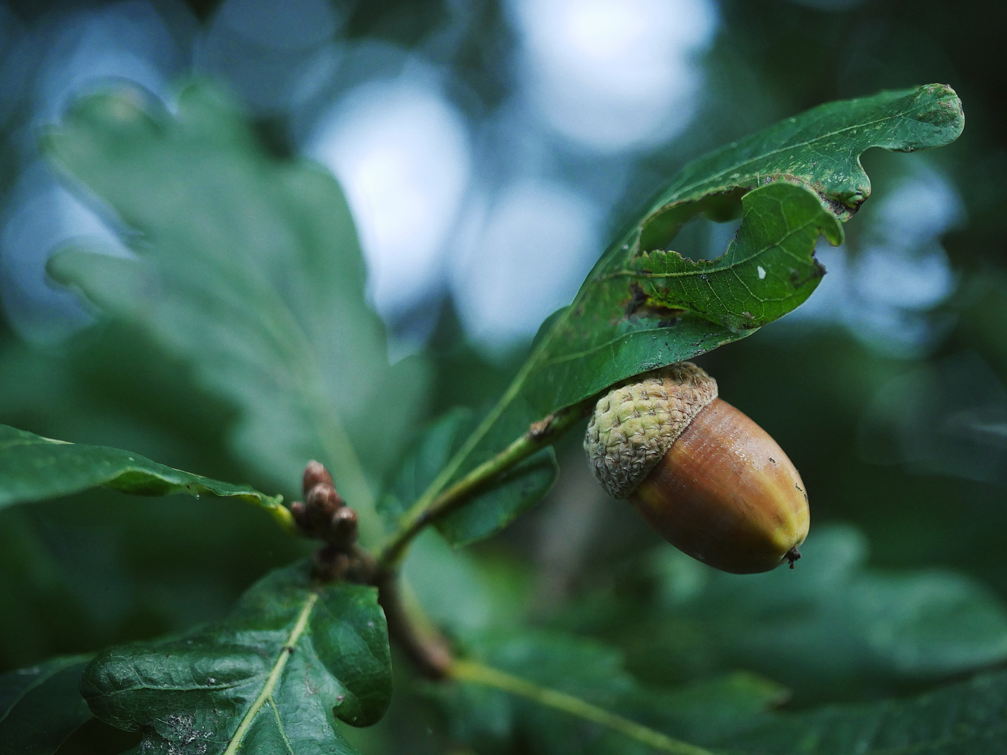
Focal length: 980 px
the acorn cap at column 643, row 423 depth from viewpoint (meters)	0.10
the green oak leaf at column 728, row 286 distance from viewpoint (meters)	0.10
